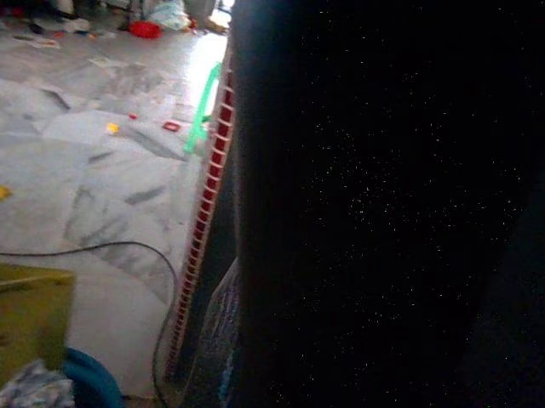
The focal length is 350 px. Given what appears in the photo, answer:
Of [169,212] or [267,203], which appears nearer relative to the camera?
[267,203]

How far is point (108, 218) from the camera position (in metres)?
1.057

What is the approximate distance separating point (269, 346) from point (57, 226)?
1111mm

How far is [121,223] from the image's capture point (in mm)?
1056

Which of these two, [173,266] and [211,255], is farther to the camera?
[173,266]

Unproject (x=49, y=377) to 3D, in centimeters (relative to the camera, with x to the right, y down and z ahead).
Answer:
(-30.0, 24.0, 46.2)

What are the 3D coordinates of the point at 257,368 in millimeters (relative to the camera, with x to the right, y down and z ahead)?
(-3, 30, 60)

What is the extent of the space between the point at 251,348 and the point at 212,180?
1.119 ft

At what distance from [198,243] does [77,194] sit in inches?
32.71

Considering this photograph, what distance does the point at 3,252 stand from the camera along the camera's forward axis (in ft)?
2.877

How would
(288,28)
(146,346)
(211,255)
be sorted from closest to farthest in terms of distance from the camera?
(288,28) → (211,255) → (146,346)

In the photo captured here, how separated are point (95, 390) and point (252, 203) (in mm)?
624

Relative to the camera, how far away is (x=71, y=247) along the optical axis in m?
0.945

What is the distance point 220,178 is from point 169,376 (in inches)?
22.72

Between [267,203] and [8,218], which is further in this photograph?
[8,218]

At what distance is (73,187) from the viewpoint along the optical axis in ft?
3.671

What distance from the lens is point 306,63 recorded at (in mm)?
48

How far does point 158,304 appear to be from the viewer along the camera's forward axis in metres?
0.889

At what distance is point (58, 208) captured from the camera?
1.034 metres

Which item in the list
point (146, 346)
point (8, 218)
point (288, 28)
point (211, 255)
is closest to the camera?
point (288, 28)

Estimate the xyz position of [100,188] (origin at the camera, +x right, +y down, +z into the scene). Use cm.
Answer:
(-57.7, -3.7, 115.0)

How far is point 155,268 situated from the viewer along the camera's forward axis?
38.18 inches
